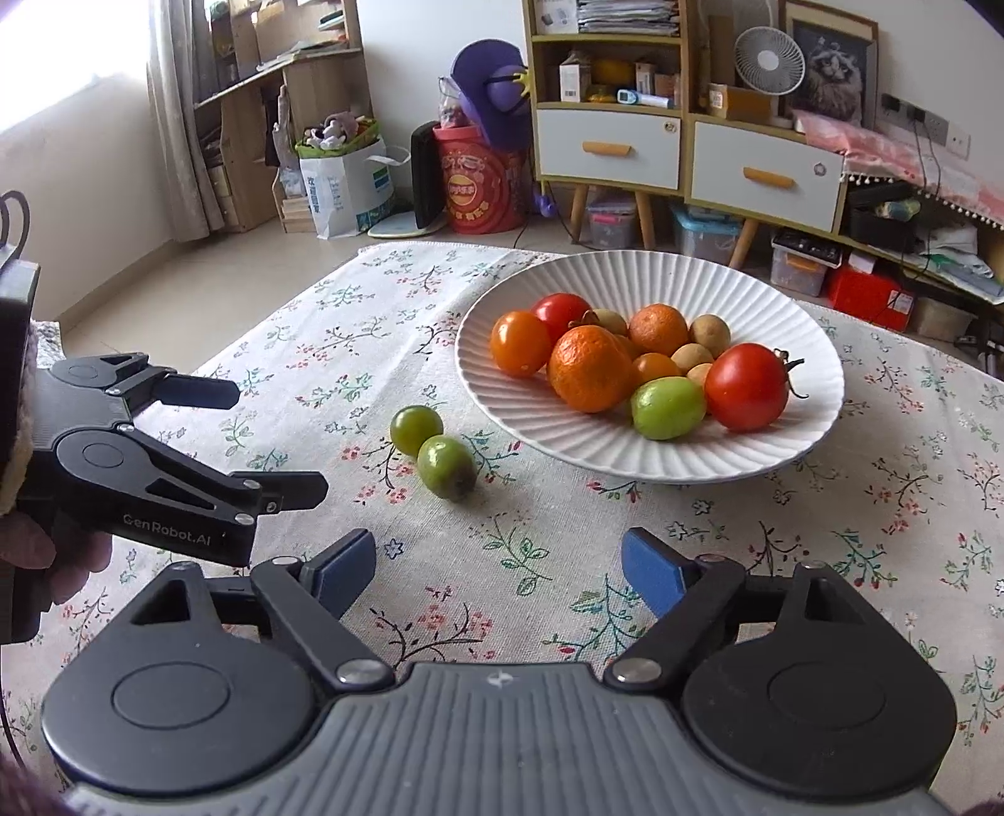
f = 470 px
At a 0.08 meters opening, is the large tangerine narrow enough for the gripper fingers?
yes
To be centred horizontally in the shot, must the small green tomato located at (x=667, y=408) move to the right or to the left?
left
